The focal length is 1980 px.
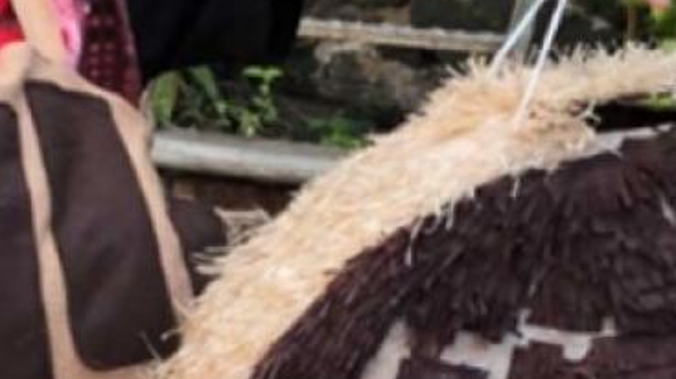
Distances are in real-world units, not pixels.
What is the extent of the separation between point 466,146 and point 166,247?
18 centimetres

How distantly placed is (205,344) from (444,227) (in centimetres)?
14

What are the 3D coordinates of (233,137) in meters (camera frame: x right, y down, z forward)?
(-0.19, -0.10, 3.66)

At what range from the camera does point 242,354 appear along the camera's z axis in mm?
923

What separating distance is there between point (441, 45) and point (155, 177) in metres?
2.58

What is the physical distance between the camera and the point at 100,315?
3.30 feet

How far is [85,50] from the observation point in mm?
1312

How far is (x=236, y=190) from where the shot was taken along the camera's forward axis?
3.59 m

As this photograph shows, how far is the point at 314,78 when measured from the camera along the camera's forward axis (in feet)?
13.2

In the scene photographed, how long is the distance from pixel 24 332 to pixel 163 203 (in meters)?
0.11

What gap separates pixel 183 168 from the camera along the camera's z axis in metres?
3.57

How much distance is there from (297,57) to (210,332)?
121 inches

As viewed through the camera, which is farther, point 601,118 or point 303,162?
point 303,162

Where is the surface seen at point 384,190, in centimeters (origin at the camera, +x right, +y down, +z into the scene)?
(2, 0, 95)

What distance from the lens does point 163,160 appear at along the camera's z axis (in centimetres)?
356

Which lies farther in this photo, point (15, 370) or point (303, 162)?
point (303, 162)

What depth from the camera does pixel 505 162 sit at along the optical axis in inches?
36.0

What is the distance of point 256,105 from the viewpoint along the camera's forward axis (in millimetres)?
3903

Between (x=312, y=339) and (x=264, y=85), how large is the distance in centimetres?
308

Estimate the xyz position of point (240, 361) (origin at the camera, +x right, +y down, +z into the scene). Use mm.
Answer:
(-45, 80, 920)
